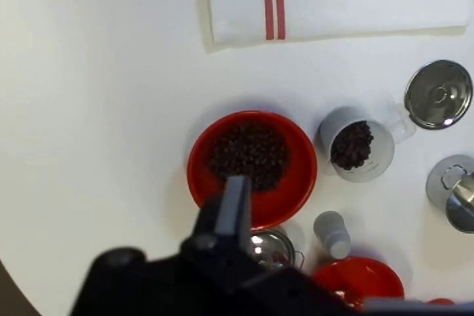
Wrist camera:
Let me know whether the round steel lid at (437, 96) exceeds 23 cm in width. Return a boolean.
False
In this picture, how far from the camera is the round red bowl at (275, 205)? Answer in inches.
I'd say 24.9 in.
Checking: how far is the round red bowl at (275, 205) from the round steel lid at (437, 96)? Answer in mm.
It's about 262 mm.
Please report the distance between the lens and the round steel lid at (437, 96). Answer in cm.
Around 64.4 cm.
